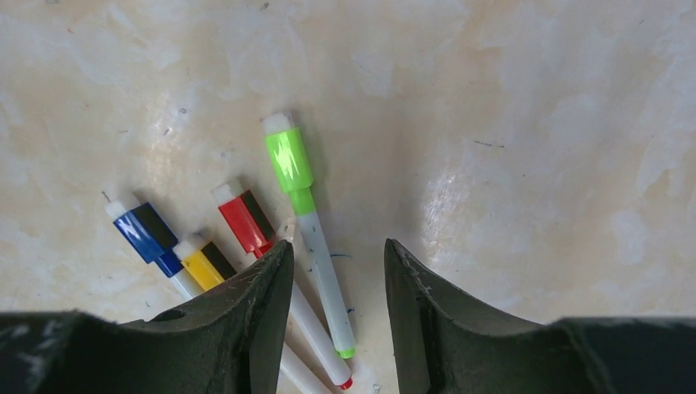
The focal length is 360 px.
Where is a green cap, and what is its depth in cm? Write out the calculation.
Pixel: (283, 144)
Endpoints: (281, 132), (305, 214)
Apparent size = √((305 - 281)² + (214 - 132)²) = 85 px
Physical size ≈ 3.5 cm
Distance = focal length · physical size / apparent size = 360 · 3.5 / 85 = 14.8 cm
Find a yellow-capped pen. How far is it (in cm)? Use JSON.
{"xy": [203, 262], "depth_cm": 15.2}
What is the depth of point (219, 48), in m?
0.143
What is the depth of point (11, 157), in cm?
15.9
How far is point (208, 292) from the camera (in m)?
0.090
